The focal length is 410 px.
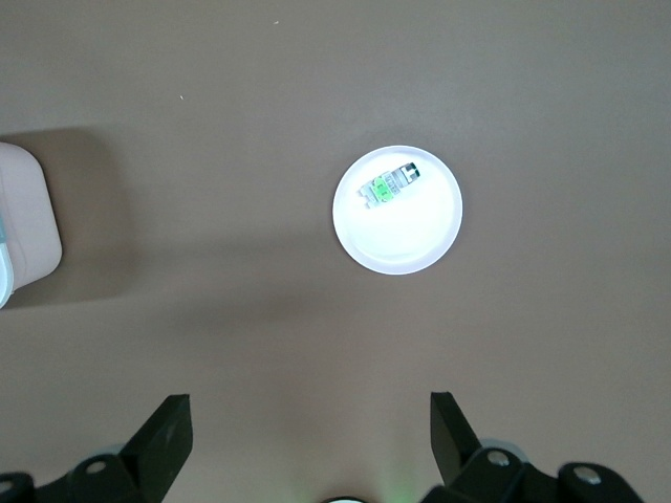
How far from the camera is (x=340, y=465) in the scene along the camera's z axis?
2.235 feet

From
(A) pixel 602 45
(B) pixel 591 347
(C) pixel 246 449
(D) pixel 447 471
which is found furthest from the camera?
(C) pixel 246 449

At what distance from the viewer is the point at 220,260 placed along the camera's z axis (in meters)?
0.61

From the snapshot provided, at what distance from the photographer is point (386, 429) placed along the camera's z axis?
666 mm

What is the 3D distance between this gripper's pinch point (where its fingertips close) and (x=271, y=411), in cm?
54.7

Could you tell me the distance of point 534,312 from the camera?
2.037 ft

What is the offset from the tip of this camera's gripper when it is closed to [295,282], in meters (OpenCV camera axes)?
(-0.054, -0.015, 0.456)

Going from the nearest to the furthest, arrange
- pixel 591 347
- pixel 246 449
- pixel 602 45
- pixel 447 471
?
pixel 447 471
pixel 602 45
pixel 591 347
pixel 246 449

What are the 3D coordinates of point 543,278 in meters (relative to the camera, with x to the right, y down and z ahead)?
(0.311, 0.038, 0.610)

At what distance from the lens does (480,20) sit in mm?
541

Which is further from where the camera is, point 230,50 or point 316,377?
point 316,377

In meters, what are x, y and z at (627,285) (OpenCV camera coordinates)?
(0.439, 0.049, 0.609)

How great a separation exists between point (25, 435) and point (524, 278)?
85.9cm

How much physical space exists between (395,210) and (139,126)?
0.39 m

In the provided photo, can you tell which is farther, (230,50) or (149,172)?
(149,172)

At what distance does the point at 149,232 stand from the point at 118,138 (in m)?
0.14

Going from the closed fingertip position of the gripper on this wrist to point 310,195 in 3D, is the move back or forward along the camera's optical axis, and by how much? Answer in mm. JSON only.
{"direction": "forward", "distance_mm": 430}

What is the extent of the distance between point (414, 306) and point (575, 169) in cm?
30.4

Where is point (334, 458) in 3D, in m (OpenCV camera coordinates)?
(-0.005, 0.345, 0.679)

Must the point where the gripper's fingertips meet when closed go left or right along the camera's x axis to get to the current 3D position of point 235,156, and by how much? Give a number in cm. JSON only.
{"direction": "left", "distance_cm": 13.7}

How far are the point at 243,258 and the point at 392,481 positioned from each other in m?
0.45

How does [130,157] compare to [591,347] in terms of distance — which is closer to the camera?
[130,157]

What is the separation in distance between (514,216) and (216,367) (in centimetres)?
51.5

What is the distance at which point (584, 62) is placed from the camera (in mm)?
549

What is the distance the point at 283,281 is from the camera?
0.62m

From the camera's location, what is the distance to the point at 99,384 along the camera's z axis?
66.1 cm

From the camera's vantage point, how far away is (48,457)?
69.0 cm
